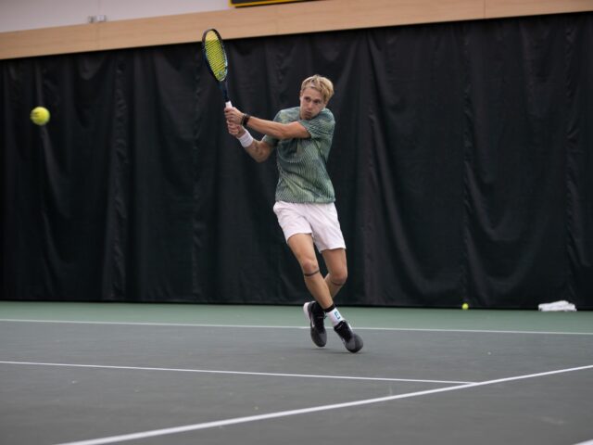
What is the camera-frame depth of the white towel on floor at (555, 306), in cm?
1050.8
